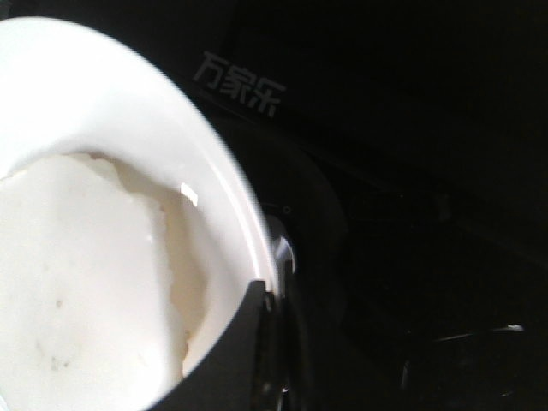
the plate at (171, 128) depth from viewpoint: 0.133 m
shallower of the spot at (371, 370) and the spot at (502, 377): The spot at (371, 370)
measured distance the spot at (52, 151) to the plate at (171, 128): 0.061 m
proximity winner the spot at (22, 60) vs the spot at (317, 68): The spot at (22, 60)
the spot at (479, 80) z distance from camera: 0.167 m
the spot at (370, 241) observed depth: 0.176 m
